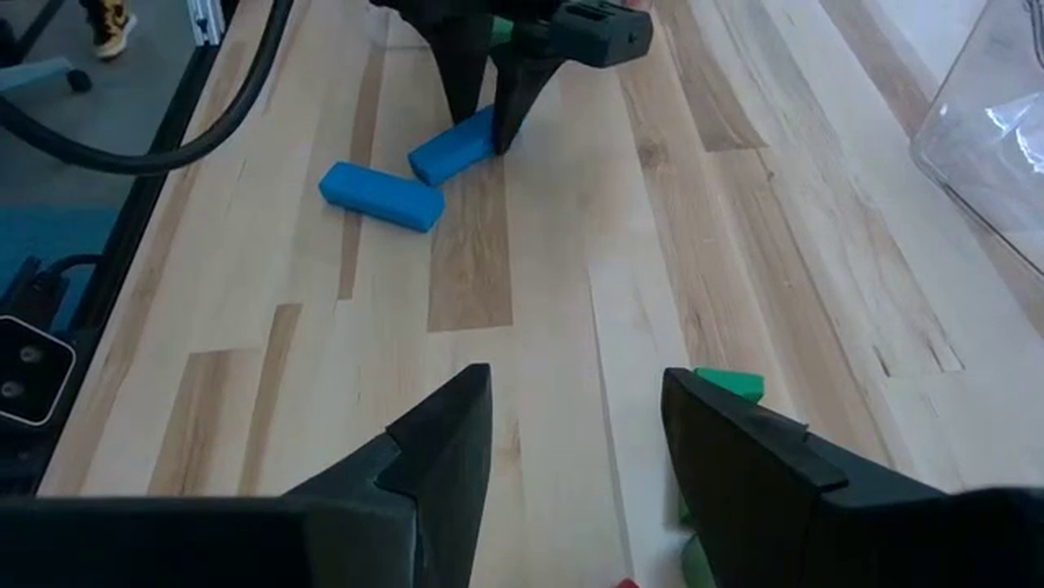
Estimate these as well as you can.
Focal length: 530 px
the curved blue block near 364,190 width (real):
1.1in
depth reading for the curved blue block near 364,190:
12.6in
